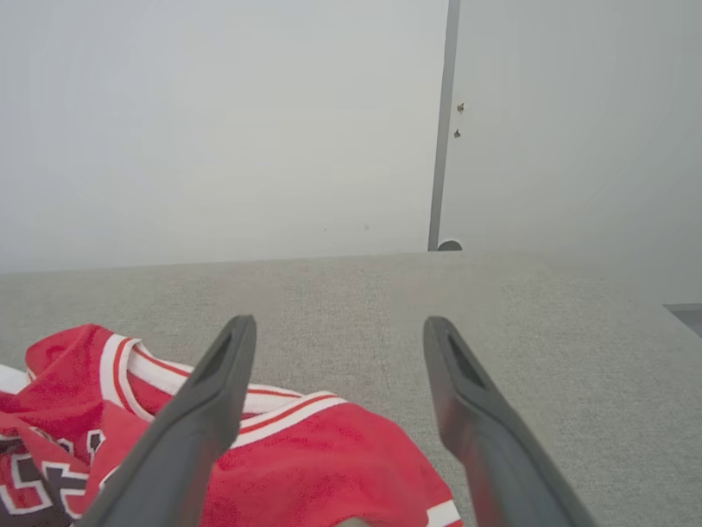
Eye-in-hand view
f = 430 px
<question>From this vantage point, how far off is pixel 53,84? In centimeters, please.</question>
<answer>51.4 centimetres</answer>
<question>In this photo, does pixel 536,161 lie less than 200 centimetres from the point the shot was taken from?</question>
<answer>Yes</answer>
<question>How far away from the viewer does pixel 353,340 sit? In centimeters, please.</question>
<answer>32.7 centimetres</answer>
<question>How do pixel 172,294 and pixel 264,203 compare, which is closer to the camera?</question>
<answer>Pixel 172,294</answer>
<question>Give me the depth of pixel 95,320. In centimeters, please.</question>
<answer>35.3 centimetres</answer>
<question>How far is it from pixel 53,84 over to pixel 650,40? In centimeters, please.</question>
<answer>81.4 centimetres</answer>
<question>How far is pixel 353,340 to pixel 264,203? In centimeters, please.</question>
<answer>35.9 centimetres</answer>
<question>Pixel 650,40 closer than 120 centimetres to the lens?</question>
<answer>Yes</answer>
